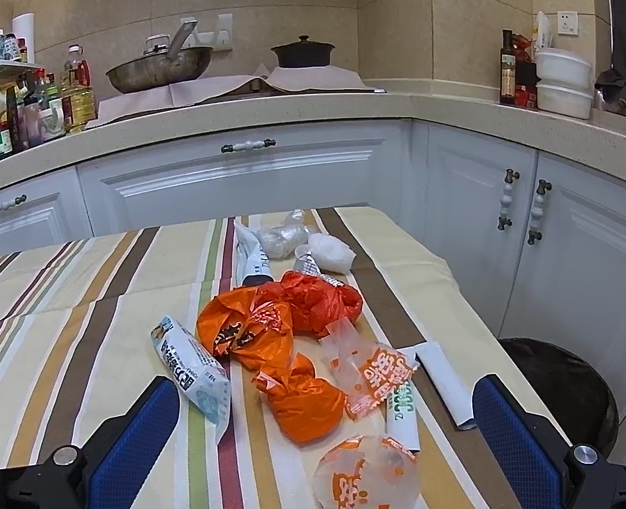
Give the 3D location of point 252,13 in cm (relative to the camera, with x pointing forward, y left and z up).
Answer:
(107.5, 22.6, 87.9)

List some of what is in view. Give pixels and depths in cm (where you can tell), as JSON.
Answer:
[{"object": "wok", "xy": [157, 71], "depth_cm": 76.8}, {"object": "white tube", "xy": [401, 410], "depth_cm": 20.1}, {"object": "smaller orange bag", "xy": [305, 404], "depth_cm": 18.7}, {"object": "white-blue packet", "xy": [192, 369], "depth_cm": 22.5}, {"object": "clear orange-printed bag", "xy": [366, 479]}, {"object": "clear printed wrapper", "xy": [372, 369]}]

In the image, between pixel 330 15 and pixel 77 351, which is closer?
pixel 77 351

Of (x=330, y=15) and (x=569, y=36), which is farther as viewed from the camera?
(x=330, y=15)

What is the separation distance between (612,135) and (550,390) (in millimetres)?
404

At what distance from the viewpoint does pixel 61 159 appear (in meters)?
0.605

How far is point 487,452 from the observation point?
0.175 meters

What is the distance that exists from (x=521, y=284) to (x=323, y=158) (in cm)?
51.7

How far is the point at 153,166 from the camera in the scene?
704 millimetres

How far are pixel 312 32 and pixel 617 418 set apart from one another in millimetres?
1432

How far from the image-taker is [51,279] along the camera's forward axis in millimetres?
409

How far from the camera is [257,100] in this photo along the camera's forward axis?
701 millimetres

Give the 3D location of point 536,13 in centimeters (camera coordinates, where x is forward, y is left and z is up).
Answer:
(84.0, -74.7, 85.5)

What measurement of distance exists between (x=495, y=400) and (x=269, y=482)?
0.143 metres

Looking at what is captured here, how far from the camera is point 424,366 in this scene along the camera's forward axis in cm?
24.6

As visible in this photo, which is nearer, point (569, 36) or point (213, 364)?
point (213, 364)

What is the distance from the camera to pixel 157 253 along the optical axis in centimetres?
45.8

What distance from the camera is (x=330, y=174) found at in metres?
0.845
